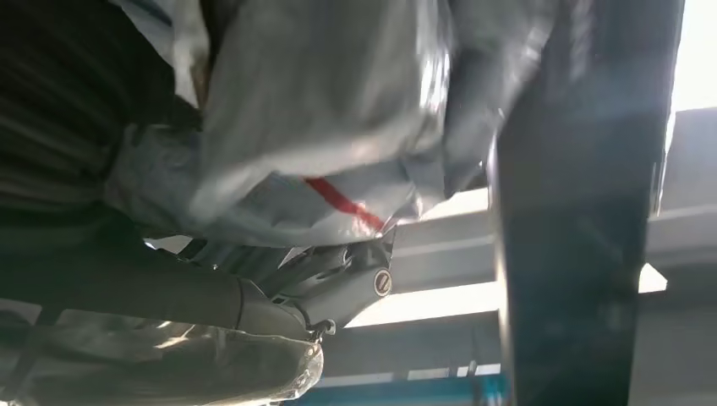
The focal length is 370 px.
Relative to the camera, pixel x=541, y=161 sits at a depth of 352 mm.
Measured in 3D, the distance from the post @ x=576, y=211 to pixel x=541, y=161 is 71 mm.
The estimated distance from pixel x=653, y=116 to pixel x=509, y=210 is 146 mm.
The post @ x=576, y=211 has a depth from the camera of 373 mm.
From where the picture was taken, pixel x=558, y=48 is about 300 mm away.
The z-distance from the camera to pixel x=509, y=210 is 382 mm.
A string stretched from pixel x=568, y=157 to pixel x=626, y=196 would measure 74 mm.
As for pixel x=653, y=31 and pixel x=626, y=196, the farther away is pixel x=626, y=196.
